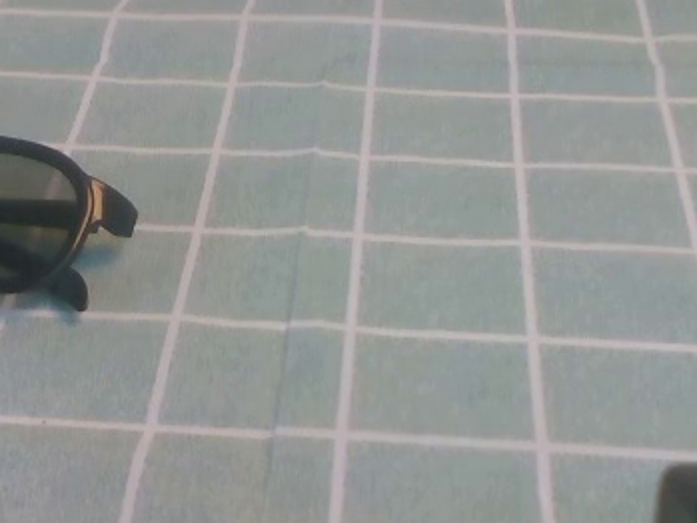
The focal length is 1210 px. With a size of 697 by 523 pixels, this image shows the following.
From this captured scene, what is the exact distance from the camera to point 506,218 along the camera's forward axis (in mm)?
367

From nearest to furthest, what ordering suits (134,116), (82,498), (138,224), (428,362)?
(82,498), (428,362), (138,224), (134,116)

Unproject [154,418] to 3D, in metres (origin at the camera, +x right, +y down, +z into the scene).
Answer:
(-0.049, 0.040, 0.302)

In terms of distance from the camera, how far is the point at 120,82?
0.43m

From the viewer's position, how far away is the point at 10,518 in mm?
277

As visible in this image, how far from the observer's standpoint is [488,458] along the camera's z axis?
0.959 feet

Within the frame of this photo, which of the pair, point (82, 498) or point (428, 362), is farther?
point (428, 362)

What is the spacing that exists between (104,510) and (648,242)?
0.18 meters

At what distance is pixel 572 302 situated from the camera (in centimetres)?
33.8

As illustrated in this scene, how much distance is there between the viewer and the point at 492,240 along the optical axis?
1.177ft

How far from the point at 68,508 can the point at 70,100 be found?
18.2 cm

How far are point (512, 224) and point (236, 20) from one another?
0.16 meters

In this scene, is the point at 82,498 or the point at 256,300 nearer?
the point at 82,498

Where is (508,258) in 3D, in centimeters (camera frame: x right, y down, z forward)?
(4.6, -0.1, 35.2)

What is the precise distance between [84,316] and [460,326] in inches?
4.07

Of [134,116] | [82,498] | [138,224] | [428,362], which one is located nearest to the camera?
[82,498]

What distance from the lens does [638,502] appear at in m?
0.28

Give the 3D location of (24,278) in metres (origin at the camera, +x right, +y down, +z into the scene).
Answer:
(-0.091, 0.005, 0.336)

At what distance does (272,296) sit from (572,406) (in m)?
0.09

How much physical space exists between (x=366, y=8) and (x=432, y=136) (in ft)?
0.29

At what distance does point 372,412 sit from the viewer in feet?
1.00

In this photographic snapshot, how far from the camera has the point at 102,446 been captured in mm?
294

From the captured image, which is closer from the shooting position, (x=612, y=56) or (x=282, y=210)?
(x=282, y=210)
